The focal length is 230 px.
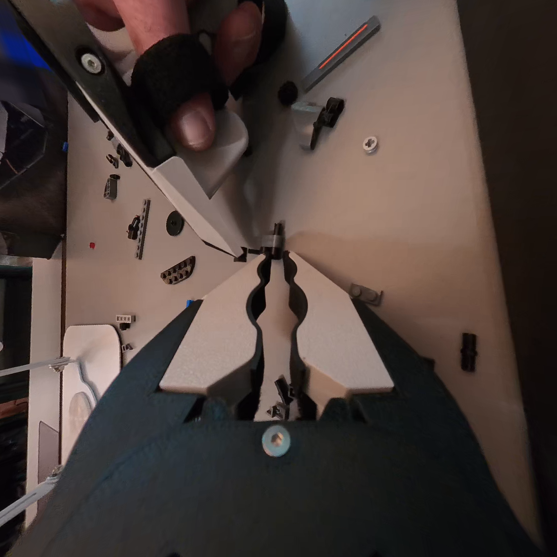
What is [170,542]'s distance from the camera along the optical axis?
37 millimetres

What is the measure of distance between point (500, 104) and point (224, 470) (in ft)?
0.499

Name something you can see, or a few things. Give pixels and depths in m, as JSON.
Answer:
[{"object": "pale table", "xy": [392, 211], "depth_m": 0.124}]

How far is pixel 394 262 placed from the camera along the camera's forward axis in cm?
12.2

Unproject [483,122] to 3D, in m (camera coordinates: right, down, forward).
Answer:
(0.087, -0.066, 0.099)

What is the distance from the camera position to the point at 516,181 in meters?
0.089

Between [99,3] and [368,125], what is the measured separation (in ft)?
0.467

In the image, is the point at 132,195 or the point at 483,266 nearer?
the point at 483,266

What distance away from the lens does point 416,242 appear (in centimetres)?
11.7

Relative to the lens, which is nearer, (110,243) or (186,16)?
(186,16)

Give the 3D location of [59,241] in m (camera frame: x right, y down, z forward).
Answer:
(-0.359, -0.060, 0.384)

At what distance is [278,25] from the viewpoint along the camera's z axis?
0.157 meters

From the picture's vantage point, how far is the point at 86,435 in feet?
0.177

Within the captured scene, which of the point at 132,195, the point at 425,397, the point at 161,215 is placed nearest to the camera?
the point at 425,397

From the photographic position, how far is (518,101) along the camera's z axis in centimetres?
8.7

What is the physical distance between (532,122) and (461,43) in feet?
0.202

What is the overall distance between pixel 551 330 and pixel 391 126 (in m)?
0.114

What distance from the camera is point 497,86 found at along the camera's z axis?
0.093 m
